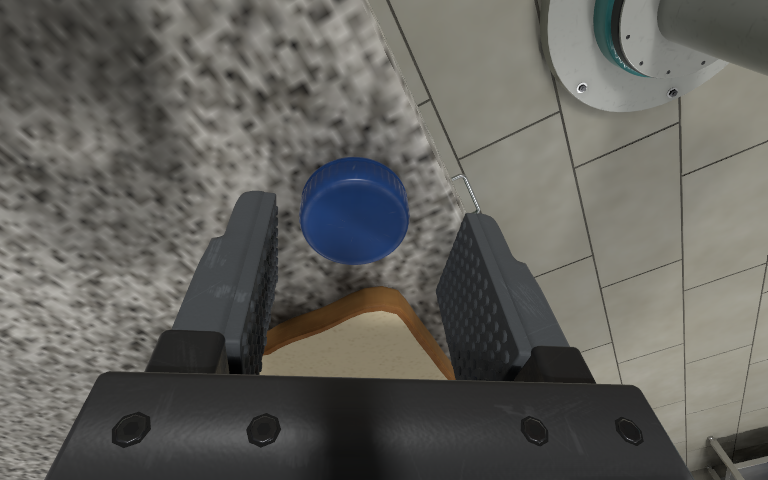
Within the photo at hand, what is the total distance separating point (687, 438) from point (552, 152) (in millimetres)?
2477

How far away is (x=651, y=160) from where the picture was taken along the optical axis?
117.4cm

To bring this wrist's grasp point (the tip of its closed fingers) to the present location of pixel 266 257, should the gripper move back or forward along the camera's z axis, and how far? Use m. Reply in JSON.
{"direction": "back", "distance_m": 0.033}

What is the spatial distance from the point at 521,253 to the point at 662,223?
1.577 ft

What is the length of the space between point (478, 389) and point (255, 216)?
70 mm

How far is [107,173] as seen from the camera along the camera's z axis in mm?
138

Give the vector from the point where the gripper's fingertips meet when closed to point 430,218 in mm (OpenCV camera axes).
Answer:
(25, -11, 29)

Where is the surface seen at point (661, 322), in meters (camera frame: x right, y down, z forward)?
(1.201, 0.357, 1.686)

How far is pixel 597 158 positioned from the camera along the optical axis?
1.159 metres

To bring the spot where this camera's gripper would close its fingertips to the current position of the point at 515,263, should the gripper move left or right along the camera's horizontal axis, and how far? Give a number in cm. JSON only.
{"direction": "right", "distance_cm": 4.2}

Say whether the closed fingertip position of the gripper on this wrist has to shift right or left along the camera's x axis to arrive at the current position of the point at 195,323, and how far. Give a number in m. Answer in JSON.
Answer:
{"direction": "left", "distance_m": 0.031}

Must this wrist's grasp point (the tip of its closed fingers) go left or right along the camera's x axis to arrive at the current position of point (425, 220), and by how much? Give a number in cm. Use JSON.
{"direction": "right", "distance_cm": 2.3}

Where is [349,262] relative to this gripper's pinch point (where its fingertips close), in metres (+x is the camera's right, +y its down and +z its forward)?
(-0.008, 0.006, 0.022)

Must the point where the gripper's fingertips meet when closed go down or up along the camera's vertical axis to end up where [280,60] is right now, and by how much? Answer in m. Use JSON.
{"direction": "up", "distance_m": 0.057}

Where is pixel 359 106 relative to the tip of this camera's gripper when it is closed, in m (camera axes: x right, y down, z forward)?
(-0.002, -0.047, -0.002)

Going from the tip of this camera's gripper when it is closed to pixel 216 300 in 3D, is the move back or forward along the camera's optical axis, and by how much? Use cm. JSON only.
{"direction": "back", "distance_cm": 5.1}

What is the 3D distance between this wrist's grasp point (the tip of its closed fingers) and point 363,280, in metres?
0.051

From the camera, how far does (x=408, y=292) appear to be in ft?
0.612

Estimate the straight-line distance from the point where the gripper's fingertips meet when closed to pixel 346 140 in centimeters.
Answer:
3.8

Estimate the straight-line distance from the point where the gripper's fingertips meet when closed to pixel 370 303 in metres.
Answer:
0.050
